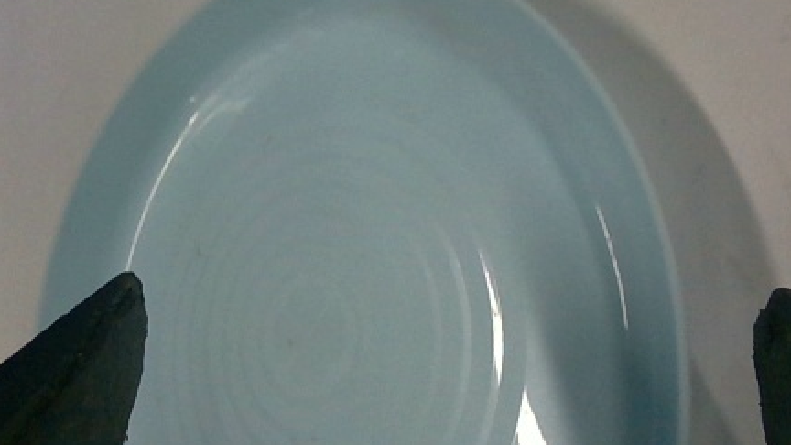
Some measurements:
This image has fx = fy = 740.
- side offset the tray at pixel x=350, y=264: left 1.7 centimeters
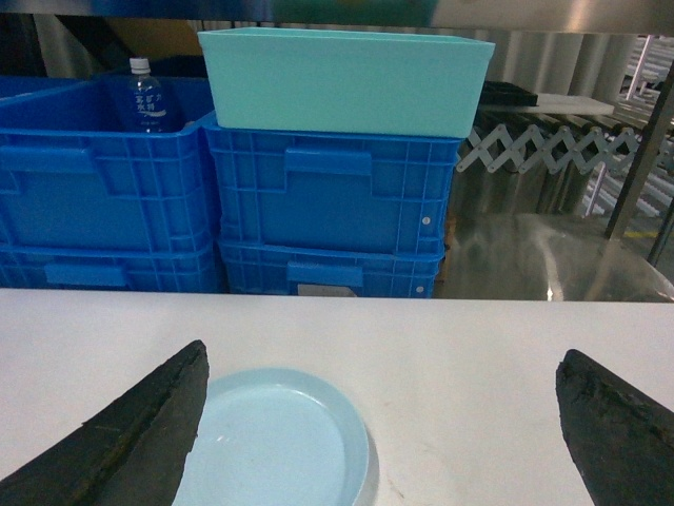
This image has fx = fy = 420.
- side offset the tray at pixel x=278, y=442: left 6.8 centimeters
